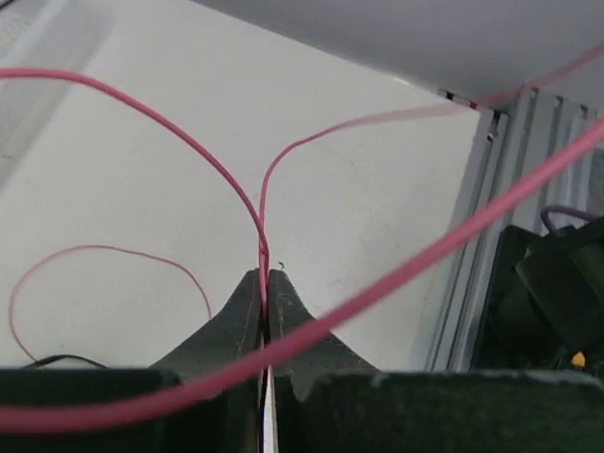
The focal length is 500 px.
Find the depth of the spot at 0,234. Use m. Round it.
Roughly 0.42m.

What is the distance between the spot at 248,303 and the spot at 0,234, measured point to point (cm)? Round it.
Roughly 40cm.

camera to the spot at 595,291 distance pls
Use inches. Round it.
Roughly 13in.

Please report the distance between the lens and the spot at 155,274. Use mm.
Roughly 424mm.

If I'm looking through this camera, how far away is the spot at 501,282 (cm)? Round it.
Roughly 47cm.

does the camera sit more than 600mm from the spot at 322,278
No.

